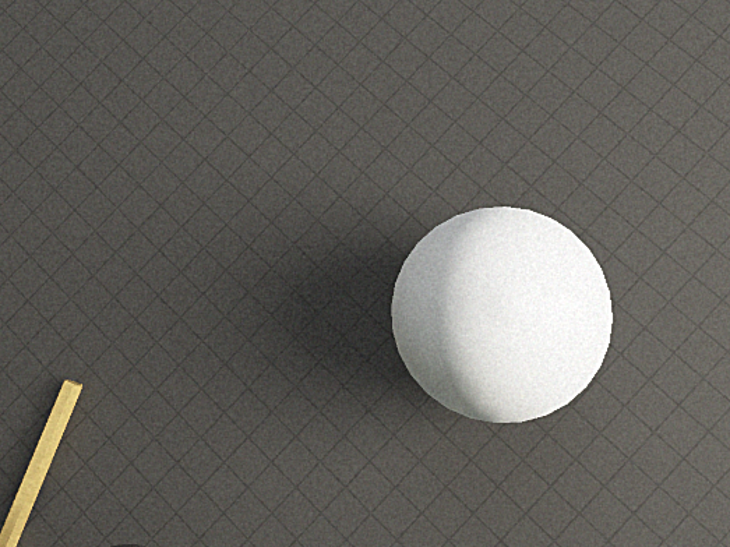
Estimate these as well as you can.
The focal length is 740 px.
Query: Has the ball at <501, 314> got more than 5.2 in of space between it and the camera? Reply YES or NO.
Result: YES
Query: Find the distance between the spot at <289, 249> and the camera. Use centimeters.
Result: around 25 cm
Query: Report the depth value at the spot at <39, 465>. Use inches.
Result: around 9 in
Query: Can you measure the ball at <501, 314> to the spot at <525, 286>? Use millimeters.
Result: around 9 mm
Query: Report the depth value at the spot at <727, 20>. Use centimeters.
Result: around 25 cm
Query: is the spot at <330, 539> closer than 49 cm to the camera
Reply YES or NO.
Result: YES
